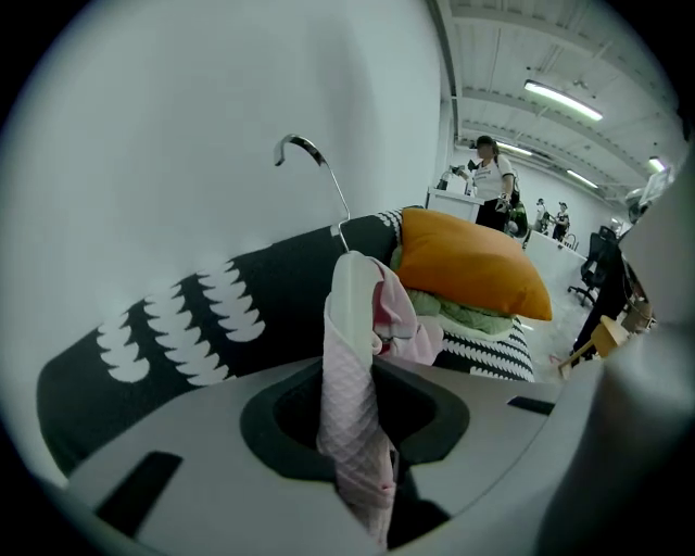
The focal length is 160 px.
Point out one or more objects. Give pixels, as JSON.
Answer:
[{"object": "hook", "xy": [311, 151]}, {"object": "white hanger", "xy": [350, 294]}]

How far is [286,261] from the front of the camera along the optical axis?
8.80 inches

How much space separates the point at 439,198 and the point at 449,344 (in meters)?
1.296

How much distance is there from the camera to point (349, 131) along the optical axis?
33.0 cm

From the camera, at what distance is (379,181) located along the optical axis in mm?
533

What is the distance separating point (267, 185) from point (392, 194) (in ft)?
1.895

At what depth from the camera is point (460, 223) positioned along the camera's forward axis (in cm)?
43.8

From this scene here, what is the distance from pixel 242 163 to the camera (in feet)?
0.596

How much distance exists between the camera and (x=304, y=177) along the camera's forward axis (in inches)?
10.99

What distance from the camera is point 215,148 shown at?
143 millimetres

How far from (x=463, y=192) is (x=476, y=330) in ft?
4.635

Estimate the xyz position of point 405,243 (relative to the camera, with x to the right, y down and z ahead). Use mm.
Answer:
(159, -96, 437)

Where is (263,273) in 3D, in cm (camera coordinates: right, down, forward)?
(-10.8, -0.7, 19.6)

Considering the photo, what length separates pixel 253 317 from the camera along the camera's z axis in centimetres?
18.3

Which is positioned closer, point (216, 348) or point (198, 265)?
point (216, 348)

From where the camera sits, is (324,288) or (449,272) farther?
(449,272)

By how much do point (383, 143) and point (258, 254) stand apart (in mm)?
580
